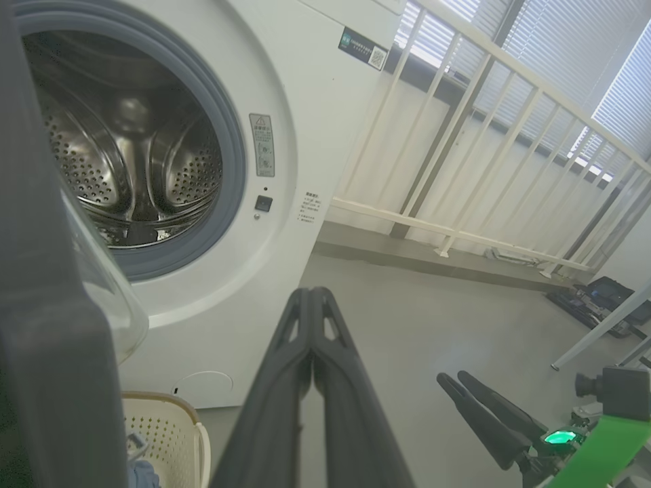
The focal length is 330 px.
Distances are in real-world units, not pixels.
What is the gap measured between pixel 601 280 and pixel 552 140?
1.15m

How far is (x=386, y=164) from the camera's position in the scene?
144.6cm

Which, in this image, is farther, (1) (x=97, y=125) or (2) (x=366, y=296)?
(2) (x=366, y=296)

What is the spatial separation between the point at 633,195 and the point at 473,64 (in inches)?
56.23

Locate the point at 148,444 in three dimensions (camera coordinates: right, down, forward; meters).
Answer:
(-0.270, 0.307, 0.510)

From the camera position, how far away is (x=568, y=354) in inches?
54.39

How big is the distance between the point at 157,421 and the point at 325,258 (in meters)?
0.98

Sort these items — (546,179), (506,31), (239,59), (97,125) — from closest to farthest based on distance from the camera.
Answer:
(239,59), (97,125), (506,31), (546,179)

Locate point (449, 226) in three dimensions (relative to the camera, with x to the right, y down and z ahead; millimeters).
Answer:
(606, -86, 1678)

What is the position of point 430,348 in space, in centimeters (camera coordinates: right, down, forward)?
(34.4, 34.6, 113.2)

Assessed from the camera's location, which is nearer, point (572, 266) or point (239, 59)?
point (239, 59)

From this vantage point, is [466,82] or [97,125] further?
[466,82]

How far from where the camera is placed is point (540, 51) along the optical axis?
135.8cm

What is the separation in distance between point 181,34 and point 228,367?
1.632ft

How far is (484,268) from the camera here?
1.77 metres

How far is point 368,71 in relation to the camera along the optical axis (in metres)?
0.41

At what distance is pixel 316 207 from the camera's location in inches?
18.86

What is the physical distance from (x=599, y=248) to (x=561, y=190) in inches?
26.31

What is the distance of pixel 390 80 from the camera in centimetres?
124.3

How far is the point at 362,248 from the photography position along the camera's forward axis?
4.963 ft

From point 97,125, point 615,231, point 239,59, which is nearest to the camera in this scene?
point 239,59

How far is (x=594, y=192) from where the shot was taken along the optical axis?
1.79 metres

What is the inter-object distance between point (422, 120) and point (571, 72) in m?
0.73
